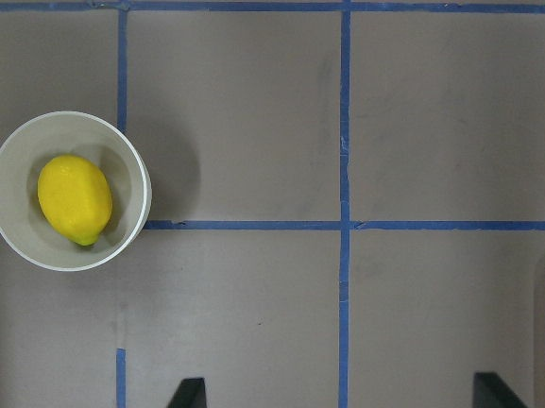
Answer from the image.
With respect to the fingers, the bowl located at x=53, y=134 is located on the left.
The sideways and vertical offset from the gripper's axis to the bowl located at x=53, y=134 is 263 millimeters left and 121 millimeters up.
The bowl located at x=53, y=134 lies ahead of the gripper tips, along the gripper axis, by 284 millimeters.
